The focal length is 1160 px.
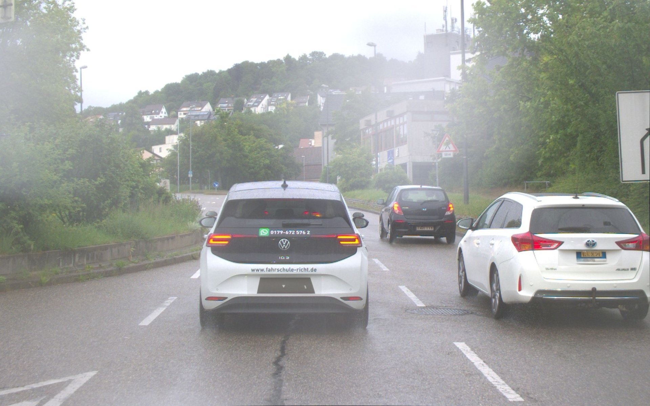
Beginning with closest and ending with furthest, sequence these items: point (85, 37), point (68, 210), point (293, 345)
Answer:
point (293, 345) < point (68, 210) < point (85, 37)

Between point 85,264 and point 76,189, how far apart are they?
1221 mm

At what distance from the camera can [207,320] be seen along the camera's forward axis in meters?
11.3

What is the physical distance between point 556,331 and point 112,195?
438 inches

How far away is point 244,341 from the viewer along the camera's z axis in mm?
11174

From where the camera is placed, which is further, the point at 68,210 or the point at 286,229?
the point at 68,210

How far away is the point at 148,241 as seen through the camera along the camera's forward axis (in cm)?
2063

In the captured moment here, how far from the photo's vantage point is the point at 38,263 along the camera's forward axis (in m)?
17.0

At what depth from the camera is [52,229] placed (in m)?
18.3

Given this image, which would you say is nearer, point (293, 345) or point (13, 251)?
point (293, 345)

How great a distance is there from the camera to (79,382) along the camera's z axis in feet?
29.4

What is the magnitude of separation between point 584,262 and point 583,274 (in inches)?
7.6

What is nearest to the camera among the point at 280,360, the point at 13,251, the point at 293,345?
the point at 280,360

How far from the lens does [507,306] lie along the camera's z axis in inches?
511

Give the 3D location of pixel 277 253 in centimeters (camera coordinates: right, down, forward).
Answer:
(-44, 53, 1132)

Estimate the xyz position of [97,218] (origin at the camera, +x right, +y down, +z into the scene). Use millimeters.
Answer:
(-4148, 354, 21330)

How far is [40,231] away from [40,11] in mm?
60225

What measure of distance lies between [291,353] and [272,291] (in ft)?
2.04

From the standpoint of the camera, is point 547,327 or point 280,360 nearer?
point 280,360

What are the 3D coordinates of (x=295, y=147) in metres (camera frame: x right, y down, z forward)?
(-0.26, -0.50, 11.29)

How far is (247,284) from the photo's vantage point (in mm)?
11215

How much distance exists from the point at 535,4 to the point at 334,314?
26.7 m

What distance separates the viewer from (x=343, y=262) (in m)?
11.3
